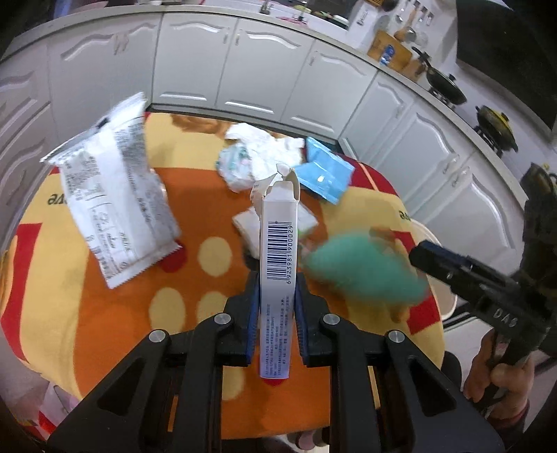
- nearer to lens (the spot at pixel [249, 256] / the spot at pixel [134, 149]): the spot at pixel [134, 149]
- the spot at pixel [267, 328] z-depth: 0.11 metres
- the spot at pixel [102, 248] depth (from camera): 0.12 metres
